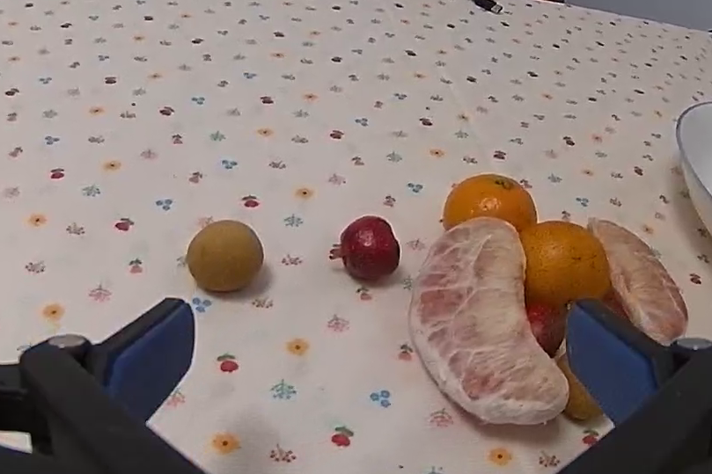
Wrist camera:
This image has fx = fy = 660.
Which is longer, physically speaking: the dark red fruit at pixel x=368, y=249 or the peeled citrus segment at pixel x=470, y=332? the peeled citrus segment
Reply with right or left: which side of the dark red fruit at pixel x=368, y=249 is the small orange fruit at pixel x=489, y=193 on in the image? right
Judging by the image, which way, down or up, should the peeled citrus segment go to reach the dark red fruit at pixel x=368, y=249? up
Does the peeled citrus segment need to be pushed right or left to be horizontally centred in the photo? left
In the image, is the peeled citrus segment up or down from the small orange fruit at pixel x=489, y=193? down
